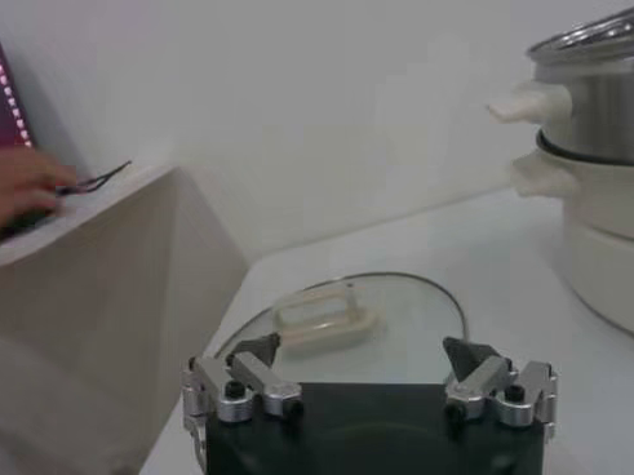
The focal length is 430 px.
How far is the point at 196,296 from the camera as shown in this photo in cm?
79.9

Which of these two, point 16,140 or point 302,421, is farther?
point 16,140

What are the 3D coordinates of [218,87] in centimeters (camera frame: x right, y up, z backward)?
(-14.5, 22.4, -64.3)

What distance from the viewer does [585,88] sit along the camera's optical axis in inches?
9.99

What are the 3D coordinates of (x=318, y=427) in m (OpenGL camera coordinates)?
(0.001, -0.062, -0.139)

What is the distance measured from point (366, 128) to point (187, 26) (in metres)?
0.292

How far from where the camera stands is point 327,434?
5.33 inches

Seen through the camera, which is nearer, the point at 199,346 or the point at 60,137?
the point at 60,137

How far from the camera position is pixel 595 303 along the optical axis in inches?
12.97

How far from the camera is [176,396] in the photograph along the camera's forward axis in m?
0.904

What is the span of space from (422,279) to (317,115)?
0.306m

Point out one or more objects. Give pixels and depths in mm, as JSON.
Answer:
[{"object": "cover", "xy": [345, 316], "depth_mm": 415}]

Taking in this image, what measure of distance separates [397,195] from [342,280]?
196 millimetres

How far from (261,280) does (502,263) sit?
13.97 inches

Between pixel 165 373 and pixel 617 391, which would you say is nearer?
pixel 617 391

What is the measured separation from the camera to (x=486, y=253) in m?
0.495

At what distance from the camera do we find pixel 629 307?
29.3 cm

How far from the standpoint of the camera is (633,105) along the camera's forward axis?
230 mm
